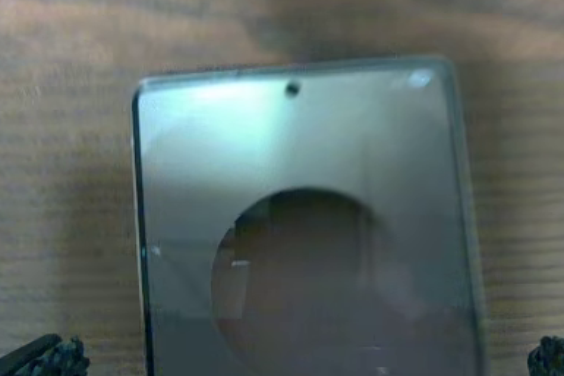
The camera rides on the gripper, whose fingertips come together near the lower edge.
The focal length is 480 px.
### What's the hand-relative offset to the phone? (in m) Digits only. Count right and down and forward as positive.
+0.00, -0.02, +0.02

